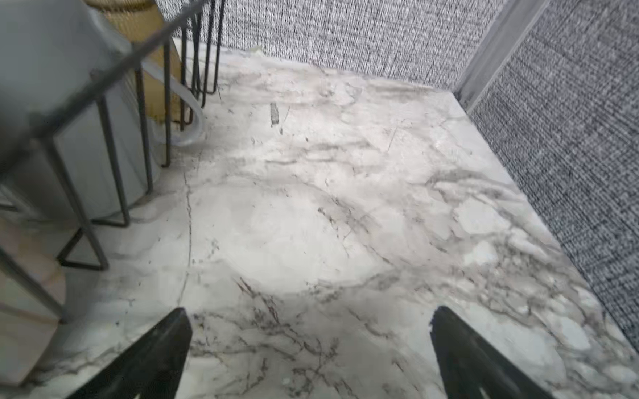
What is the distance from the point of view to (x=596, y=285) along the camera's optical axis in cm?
28.2

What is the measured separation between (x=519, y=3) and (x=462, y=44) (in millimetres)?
80

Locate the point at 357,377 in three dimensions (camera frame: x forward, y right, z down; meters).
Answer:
(0.148, 0.021, 0.096)

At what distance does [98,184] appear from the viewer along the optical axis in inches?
5.05

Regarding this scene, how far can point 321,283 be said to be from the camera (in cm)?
17.5

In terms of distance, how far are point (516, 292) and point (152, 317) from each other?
26.2 centimetres

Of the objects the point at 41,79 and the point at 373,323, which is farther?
the point at 373,323

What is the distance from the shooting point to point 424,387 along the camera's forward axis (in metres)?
0.153

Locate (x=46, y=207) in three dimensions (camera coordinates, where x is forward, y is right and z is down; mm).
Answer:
(125, -147, 4)

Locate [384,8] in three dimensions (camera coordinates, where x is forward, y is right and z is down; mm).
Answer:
(373, 102, -285)

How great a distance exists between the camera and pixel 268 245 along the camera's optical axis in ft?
0.602

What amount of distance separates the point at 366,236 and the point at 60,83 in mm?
200

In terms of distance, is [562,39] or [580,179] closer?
[580,179]

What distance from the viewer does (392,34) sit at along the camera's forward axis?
0.401 metres

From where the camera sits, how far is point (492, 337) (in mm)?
180

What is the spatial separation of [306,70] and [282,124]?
142 mm

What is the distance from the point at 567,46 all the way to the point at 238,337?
1.580ft

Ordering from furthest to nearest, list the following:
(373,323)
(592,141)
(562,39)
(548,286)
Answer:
1. (562,39)
2. (592,141)
3. (548,286)
4. (373,323)

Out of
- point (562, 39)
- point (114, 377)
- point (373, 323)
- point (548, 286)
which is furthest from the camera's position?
point (562, 39)

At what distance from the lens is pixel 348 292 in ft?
0.576

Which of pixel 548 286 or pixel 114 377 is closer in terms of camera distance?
pixel 114 377

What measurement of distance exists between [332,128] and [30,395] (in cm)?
28.2

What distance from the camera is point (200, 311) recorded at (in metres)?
0.149
